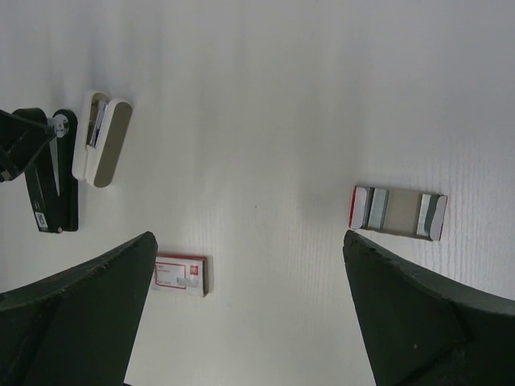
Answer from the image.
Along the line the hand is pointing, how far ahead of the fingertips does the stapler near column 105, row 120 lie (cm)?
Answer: 20.0 cm.
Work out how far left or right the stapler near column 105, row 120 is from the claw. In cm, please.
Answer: 16.0 cm left, more or less.
